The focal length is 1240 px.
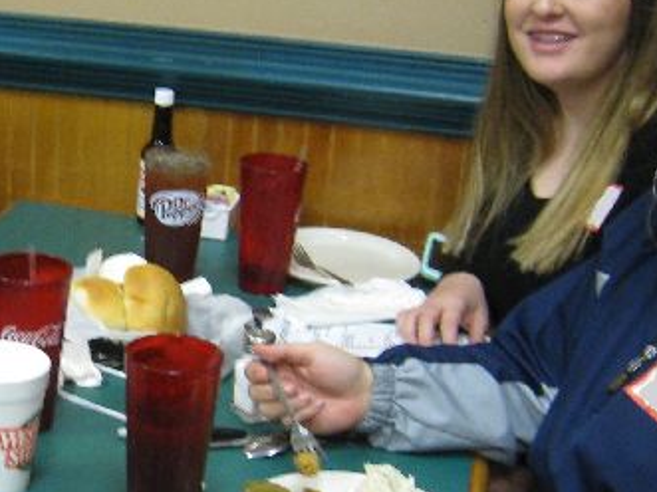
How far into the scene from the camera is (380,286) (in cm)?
189

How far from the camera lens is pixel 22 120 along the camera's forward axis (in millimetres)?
2639

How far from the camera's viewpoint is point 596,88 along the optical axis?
2.01m

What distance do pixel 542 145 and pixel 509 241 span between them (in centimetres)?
19

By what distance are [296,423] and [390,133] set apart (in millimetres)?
1221

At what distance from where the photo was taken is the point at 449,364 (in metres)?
1.54

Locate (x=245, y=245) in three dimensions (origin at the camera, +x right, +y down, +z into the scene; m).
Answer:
(-0.12, 0.00, 1.85)

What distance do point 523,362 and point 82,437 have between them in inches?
22.3

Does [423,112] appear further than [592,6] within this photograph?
Yes

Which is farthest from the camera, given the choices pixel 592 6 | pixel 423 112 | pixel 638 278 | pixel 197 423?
pixel 423 112

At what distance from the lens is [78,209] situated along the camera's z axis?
212 centimetres

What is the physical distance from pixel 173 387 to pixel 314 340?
0.54 m

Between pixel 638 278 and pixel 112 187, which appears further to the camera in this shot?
pixel 112 187

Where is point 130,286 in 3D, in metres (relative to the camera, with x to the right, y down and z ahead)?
(-0.26, 0.05, 1.59)

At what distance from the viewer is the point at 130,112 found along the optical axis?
2591mm

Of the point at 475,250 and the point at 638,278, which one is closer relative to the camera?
the point at 638,278

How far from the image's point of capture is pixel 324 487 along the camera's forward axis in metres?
1.30

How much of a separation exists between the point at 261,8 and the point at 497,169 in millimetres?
741

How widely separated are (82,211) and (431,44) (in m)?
0.82

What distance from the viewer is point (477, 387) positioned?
1499 millimetres

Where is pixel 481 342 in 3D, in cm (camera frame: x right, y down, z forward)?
(20, 13, 170)

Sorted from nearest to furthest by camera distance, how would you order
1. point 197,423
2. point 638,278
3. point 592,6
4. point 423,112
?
point 197,423
point 638,278
point 592,6
point 423,112

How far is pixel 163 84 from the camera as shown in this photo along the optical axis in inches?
100
